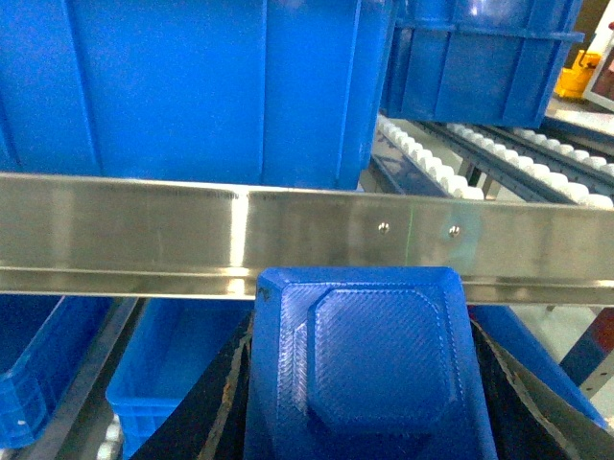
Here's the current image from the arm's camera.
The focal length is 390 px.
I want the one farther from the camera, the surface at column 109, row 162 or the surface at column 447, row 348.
Of the surface at column 109, row 162 and the surface at column 447, row 348, the more distant from the viewpoint is the surface at column 109, row 162.
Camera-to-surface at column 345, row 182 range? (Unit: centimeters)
The surface at column 345, row 182 has a depth from the camera of 34.0cm.
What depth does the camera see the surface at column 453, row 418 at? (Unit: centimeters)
Looking through the camera, the surface at column 453, row 418 is about 6.7cm away.
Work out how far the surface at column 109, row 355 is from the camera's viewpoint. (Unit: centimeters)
The surface at column 109, row 355 sits 79.8cm from the camera.
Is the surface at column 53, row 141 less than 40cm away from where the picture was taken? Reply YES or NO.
YES
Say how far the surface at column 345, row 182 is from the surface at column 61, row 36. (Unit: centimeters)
A string stretched from the surface at column 345, row 182 to the surface at column 61, row 36 would measure 23.0cm.
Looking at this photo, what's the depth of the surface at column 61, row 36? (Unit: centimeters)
In camera coordinates, the surface at column 61, row 36 has a depth of 26.2cm.
